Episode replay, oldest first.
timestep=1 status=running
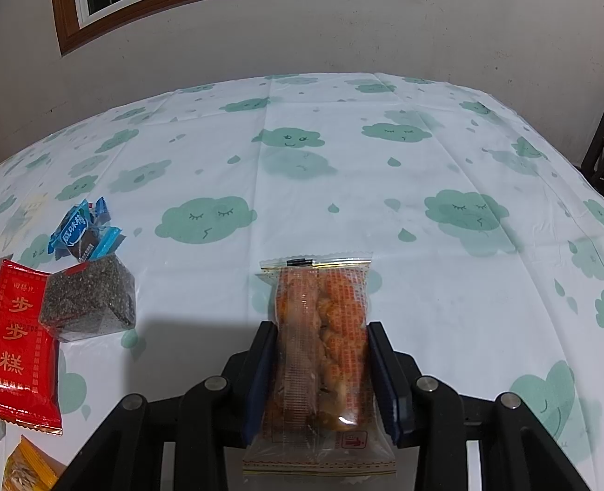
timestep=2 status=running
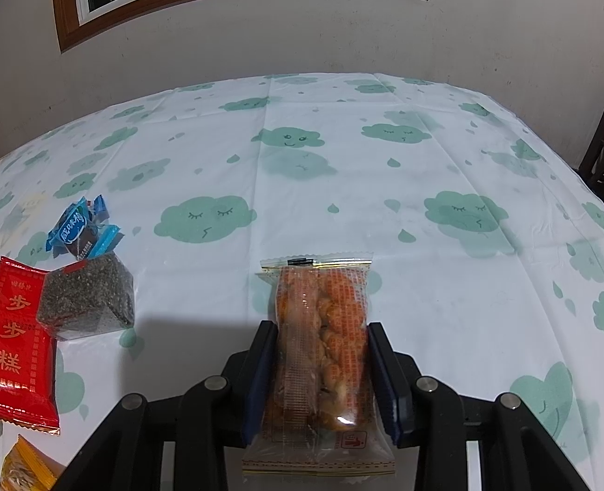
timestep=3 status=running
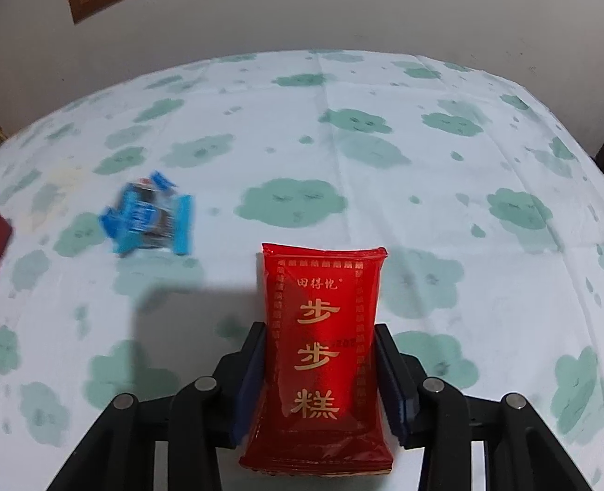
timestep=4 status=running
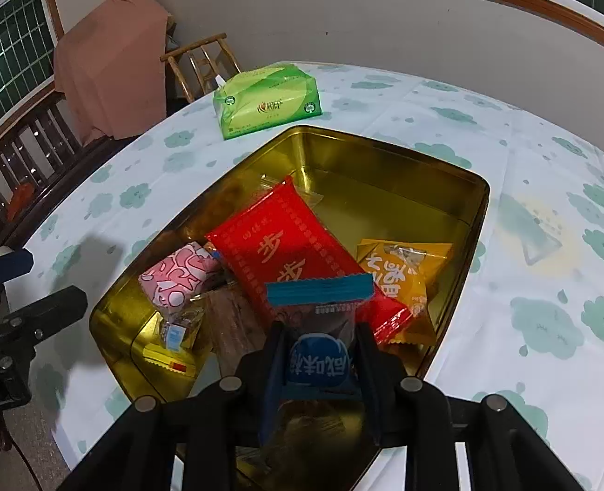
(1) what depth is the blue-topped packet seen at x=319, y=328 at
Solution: Around 3.9 inches.
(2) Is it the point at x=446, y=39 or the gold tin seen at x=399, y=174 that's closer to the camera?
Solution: The gold tin seen at x=399, y=174.
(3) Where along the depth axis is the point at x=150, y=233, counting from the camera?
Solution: Around 10.1 inches.
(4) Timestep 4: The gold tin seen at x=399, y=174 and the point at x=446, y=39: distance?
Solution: Around 39.9 inches.
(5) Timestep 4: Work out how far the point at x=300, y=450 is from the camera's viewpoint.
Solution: Around 4.8 inches.
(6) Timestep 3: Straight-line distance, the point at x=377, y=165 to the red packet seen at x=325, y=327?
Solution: Around 5.7 inches.
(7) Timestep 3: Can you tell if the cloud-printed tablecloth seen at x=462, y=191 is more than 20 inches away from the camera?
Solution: No.
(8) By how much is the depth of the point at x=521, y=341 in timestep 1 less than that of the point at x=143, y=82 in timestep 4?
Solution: 54.1 inches.
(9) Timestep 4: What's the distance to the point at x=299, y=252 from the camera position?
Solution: Around 5.5 inches.
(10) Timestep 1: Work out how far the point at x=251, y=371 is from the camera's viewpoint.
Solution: Around 3.1 inches.
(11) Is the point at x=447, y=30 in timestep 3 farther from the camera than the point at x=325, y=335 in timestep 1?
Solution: Yes.
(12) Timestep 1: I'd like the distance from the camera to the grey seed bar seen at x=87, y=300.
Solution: Around 4.4 inches.
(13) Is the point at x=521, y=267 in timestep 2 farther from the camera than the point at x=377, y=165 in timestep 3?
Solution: No.
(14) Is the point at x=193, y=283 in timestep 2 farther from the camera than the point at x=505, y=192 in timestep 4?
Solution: No.
